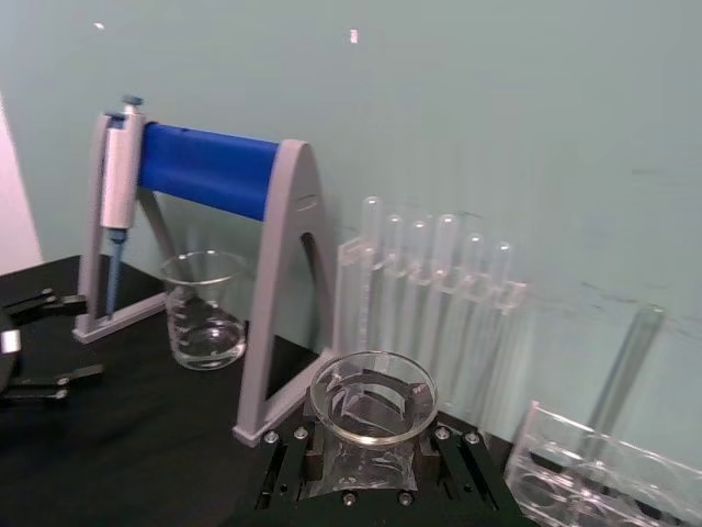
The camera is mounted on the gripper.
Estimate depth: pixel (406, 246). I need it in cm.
37.5 cm or so.
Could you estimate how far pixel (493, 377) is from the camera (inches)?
Approximately 16.5 in.
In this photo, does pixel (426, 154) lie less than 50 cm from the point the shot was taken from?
Yes
